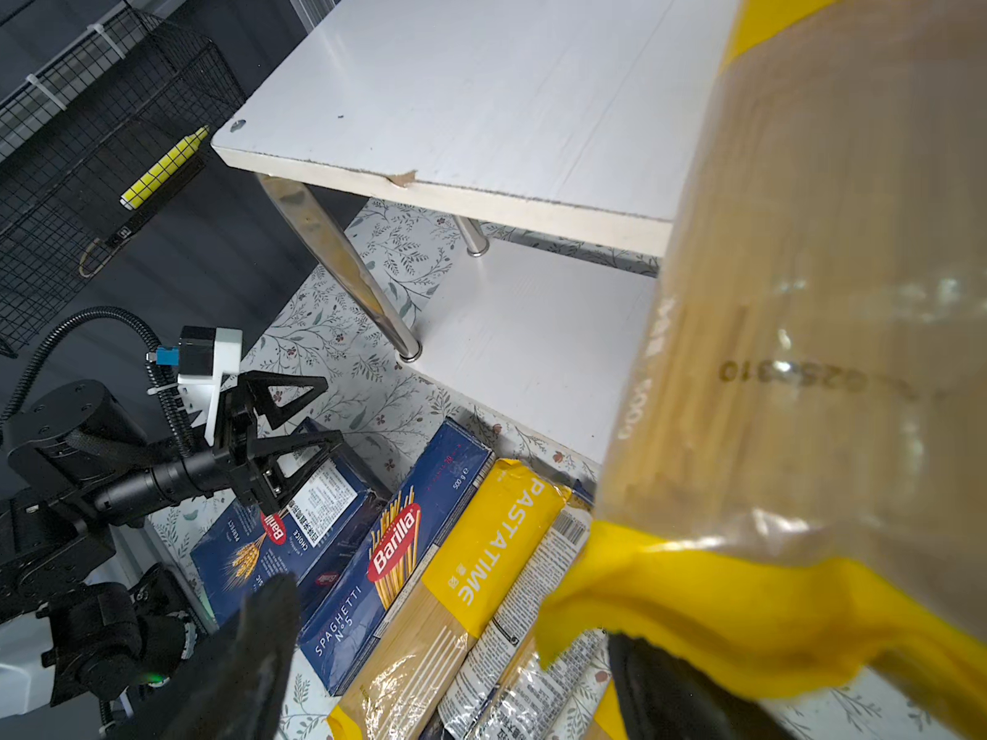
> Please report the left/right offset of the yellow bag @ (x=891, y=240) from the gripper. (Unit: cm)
That's 7.5 cm right.
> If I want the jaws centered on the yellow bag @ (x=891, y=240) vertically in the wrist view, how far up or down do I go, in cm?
Nudge it 7.3 cm up.
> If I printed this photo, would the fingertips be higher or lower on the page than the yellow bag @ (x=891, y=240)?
In the photo, the fingertips appear lower than the yellow bag @ (x=891, y=240).
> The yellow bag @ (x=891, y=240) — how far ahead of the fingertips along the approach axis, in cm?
That'd be 0.9 cm.
